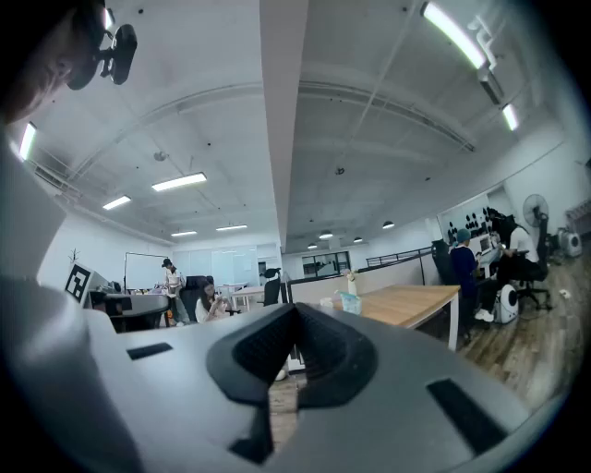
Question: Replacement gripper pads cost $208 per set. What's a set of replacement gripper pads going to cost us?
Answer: A set of replacement gripper pads costs $208.

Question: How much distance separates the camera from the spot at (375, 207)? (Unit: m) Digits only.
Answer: 5.69

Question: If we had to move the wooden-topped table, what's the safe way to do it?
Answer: Clear the top, then lift from both ends.

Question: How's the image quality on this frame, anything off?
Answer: There's strong fisheye distortion with dark corners, and the far details are soft.

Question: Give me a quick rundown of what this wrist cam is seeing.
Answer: It's a fisheye view of an open office or lab with a white ceiling, strip lights and a wood-look floor. The gripper's dark jaws fill the bottom middle, with a wooden-topped table just beyond them. A few people are working on the left and right sides of the room.

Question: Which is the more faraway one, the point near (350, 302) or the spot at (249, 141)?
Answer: spot at (249, 141)

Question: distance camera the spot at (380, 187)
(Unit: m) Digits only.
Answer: 4.36

